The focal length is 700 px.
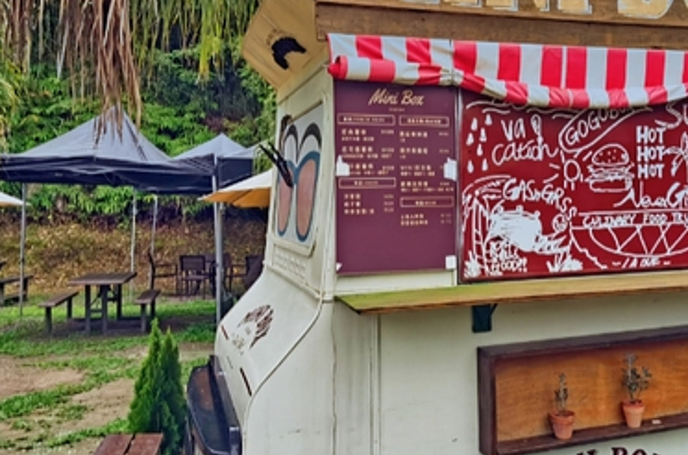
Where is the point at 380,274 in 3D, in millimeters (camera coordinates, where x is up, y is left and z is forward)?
(-210, -176, 3171)

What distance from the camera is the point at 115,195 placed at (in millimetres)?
16185

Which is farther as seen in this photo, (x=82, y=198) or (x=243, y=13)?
(x=82, y=198)

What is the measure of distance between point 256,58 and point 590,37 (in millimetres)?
2072

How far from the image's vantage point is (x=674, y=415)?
3449 mm

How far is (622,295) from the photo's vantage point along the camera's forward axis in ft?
10.6

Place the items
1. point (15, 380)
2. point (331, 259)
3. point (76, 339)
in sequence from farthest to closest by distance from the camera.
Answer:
1. point (76, 339)
2. point (15, 380)
3. point (331, 259)

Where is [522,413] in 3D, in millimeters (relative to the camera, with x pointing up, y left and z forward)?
(-903, -873, 3328)

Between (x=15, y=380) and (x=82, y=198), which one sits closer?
(x=15, y=380)

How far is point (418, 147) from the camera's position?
3.18 metres

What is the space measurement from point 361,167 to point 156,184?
876 cm

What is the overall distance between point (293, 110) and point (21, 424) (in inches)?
172

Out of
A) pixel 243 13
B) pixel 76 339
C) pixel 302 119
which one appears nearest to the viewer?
pixel 302 119

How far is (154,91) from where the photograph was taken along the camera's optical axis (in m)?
17.7

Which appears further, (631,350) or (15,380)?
(15,380)

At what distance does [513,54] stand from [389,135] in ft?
2.47

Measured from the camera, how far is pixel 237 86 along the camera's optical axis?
17935 mm

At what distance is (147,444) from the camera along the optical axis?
14.0 ft

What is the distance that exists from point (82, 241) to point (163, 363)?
485 inches

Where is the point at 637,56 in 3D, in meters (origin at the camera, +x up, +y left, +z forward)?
(0.88, -1.50, 3.39)

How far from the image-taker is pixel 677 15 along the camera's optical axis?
345 centimetres

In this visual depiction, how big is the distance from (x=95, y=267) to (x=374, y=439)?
14.2 meters

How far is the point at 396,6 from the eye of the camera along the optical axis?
3.20 meters
